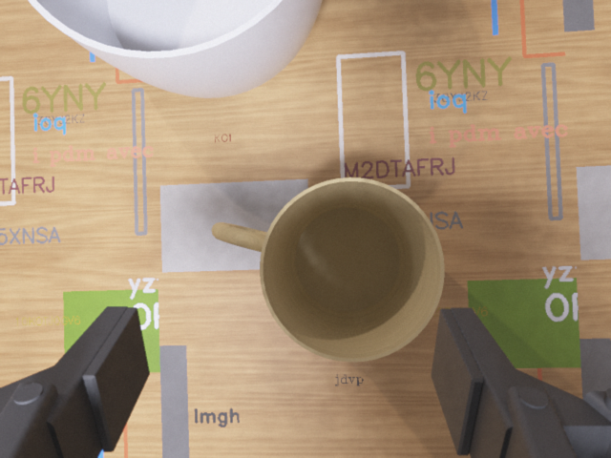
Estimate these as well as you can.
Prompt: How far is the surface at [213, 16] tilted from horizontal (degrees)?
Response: 0°

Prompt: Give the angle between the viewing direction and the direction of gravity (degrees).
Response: 5°

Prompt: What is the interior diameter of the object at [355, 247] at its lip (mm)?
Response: 88 millimeters

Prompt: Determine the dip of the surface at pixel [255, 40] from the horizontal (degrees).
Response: 89°

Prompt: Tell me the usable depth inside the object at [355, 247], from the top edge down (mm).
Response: 112 millimeters

